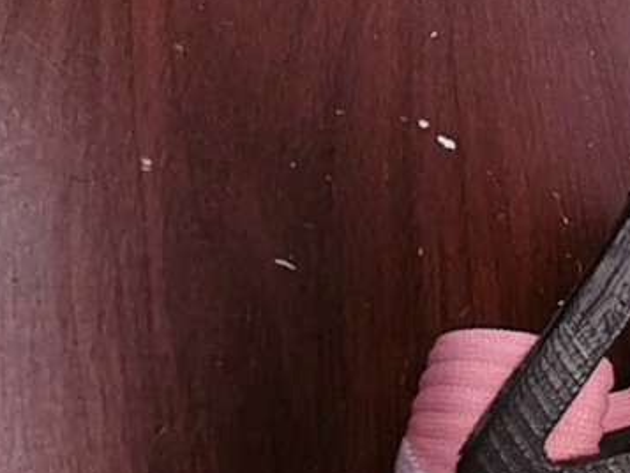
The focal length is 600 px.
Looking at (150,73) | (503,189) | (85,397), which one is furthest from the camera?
(503,189)

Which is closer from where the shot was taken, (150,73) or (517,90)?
(150,73)

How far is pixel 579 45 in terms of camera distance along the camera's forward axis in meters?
0.170

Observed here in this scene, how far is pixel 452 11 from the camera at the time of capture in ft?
0.507

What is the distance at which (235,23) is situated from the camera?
0.131 metres

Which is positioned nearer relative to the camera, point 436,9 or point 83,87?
point 83,87

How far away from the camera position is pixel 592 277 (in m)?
0.087

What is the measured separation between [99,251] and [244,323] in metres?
0.030

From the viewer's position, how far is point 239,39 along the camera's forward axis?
13.0 cm

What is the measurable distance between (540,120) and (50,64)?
0.123 meters

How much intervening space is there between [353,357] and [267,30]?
0.075 metres

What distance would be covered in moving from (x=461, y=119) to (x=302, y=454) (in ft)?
0.288

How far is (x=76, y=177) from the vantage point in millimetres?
109

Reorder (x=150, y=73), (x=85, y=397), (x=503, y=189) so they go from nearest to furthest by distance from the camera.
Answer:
(x=85, y=397), (x=150, y=73), (x=503, y=189)

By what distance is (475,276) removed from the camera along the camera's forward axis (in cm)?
13.1

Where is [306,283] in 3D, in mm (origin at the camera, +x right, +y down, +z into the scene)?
(-2, 9, 118)

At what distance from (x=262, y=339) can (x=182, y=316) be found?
0.051 feet

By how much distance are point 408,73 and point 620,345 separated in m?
0.088

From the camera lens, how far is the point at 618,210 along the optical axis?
0.503 feet

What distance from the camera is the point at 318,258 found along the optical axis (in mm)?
120

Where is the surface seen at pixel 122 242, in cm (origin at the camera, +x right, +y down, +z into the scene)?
(-3.6, 0.1, 10.9)

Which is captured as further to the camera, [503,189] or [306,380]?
[503,189]

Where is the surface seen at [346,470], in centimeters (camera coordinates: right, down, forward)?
(0.5, 4.5, 10.9)
